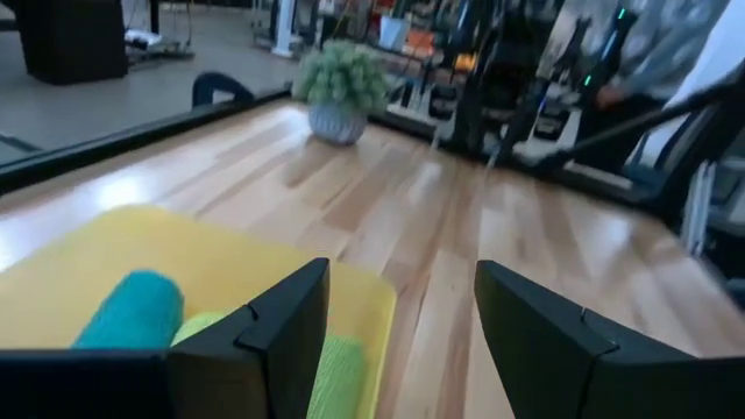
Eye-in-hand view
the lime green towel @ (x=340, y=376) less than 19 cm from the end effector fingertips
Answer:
yes
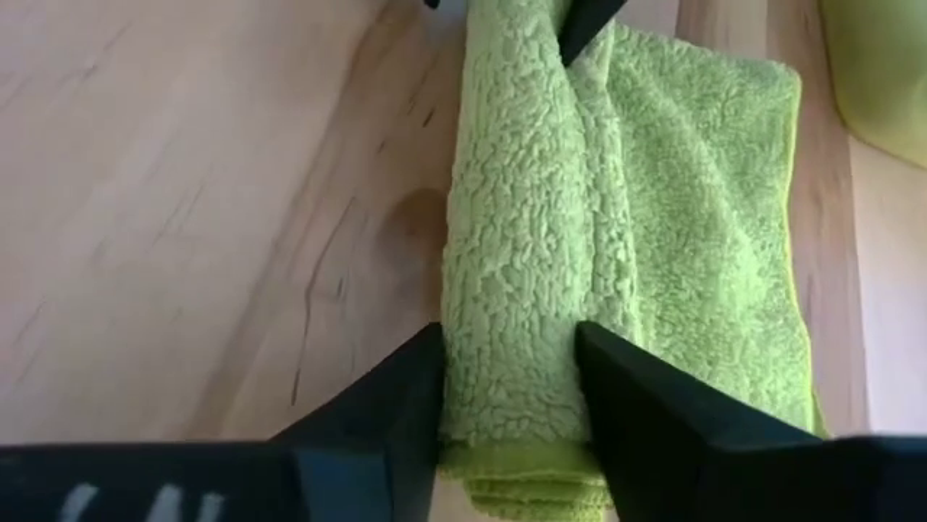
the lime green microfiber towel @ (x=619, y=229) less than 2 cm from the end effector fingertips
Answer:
no
